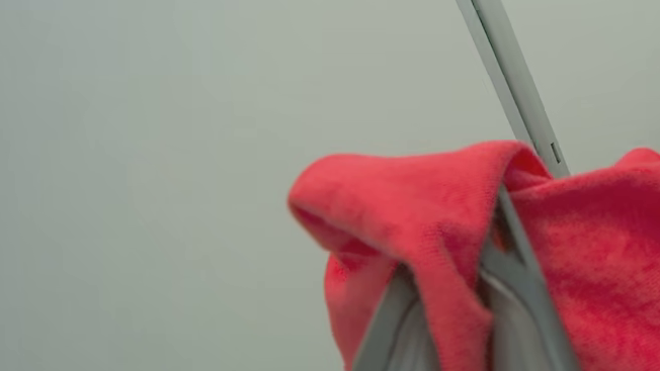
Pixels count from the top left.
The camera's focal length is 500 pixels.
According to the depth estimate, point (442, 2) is 63.2 centimeters from the camera.
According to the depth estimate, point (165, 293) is 49.3 centimeters from the camera.
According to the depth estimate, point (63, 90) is 45.5 centimeters from the camera.
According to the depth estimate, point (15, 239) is 44.4 centimeters from the camera.
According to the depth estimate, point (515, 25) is 68.8 centimeters from the camera.
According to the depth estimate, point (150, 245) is 48.6 centimeters from the camera.
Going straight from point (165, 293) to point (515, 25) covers 57.3 centimeters.
